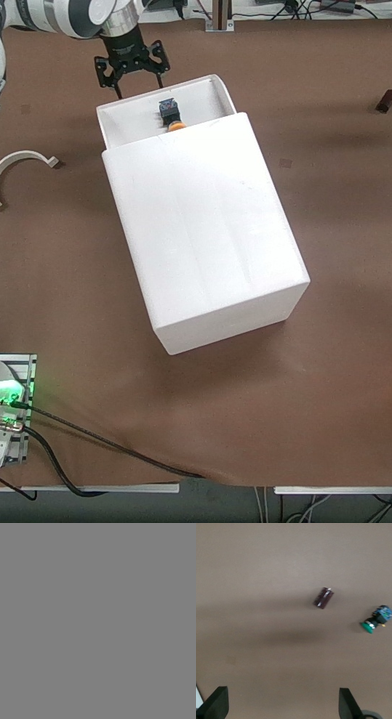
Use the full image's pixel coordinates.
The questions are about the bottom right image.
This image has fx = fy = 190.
How far does the camera sit from point [200, 616]?
Around 528 mm
Roughly how far is point [301, 596] from point [358, 668] in the actual scene?
Around 264 mm
Straight-line distance, point [228, 602] to point [318, 715]?
Around 431 mm
What distance separates point [369, 530] from point [336, 537]?
Around 84 mm
Point [301, 596] — depth?
Around 506 mm
In this picture, how far from the camera is point [318, 715]?
Around 579 mm
Can you tell how far point [336, 537] is from the camera?
Around 473 mm
